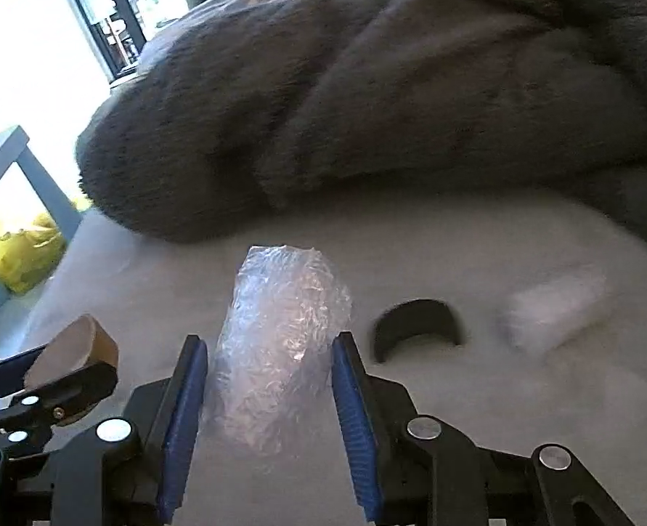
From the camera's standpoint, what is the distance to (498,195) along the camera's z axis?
0.981ft

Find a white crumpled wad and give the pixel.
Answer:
(553, 313)

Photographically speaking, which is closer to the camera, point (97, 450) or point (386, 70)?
point (97, 450)

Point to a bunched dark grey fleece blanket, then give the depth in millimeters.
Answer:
[452, 88], 237 millimeters

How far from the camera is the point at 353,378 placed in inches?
3.84

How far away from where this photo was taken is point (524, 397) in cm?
19.6

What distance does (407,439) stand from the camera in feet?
0.25

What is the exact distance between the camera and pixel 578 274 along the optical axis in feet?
0.70

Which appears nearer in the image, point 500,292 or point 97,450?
point 97,450

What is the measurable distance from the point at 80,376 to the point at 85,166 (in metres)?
0.16

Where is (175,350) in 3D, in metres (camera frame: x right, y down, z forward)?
(-0.088, 0.054, 0.256)

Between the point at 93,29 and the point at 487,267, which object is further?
the point at 93,29

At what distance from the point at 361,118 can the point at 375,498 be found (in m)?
0.21

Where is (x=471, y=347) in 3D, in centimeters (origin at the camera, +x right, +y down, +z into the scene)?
(7.8, 4.5, 22.4)

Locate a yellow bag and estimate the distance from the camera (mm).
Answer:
(19, 255), 1057 mm

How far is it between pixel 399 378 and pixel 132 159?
0.20 meters

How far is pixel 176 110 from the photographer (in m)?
0.25

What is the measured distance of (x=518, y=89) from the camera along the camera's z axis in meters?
0.24

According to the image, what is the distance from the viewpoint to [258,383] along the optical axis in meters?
0.12

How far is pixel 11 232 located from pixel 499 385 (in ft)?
4.24
